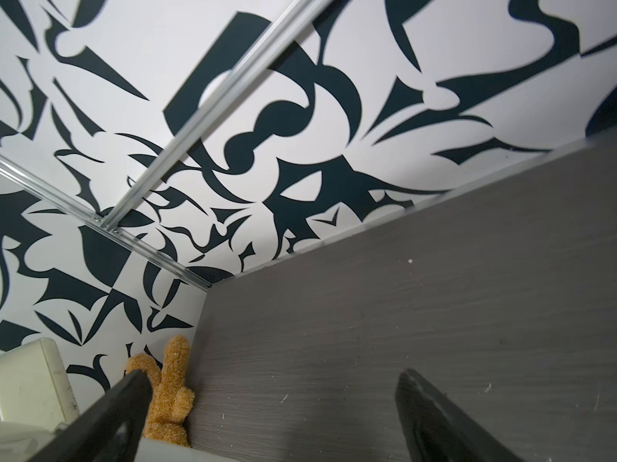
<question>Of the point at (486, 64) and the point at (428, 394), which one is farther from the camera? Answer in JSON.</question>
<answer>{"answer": "point at (486, 64)"}</answer>
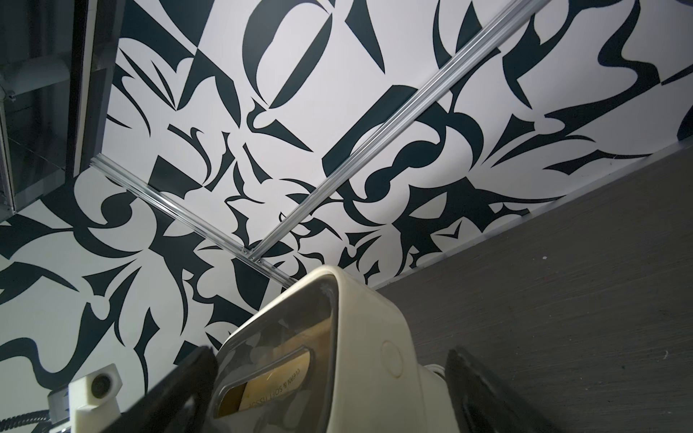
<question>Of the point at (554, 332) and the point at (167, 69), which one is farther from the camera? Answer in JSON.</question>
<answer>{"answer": "point at (167, 69)"}</answer>
